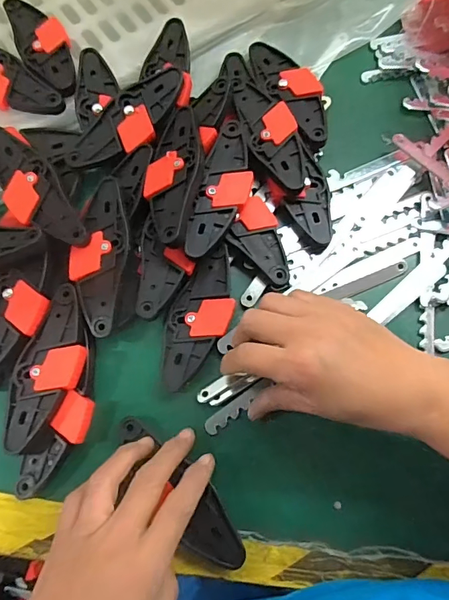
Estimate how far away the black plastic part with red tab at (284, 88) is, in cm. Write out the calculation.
Edge pixels: (249, 46), (326, 142)
Physical size ≈ 11.4 cm
Apparent size = √((326 - 249)² + (142 - 46)²) = 123 px
Focal length ≈ 430 px
Distance = focal length · physical size / apparent size = 430 · 11.4 / 123 = 39.9 cm
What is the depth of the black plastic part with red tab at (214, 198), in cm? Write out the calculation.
Edge pixels: (235, 120), (196, 259)
Physical size ≈ 12.1 cm
Apparent size = √((235 - 196)² + (259 - 120)²) = 144 px
Distance = focal length · physical size / apparent size = 430 · 12.1 / 144 = 36.1 cm
